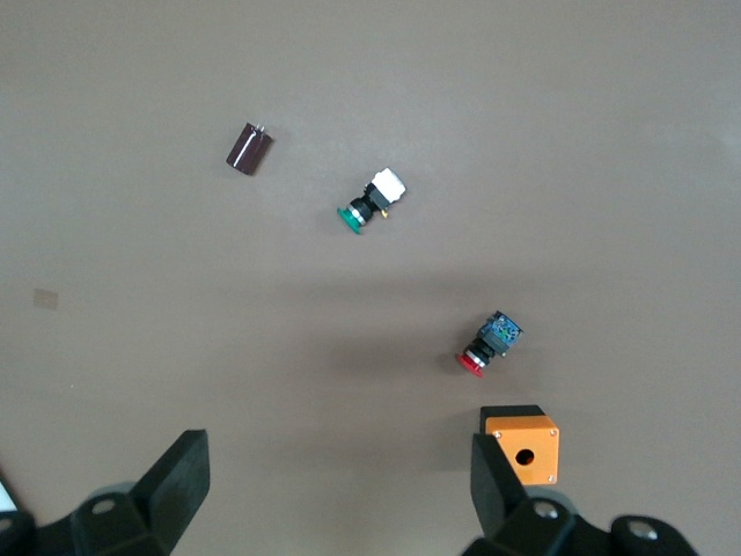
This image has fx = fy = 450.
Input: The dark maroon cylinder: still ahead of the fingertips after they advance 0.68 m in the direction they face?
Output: no
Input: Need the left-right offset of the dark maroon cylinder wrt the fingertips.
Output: left by 0.122 m
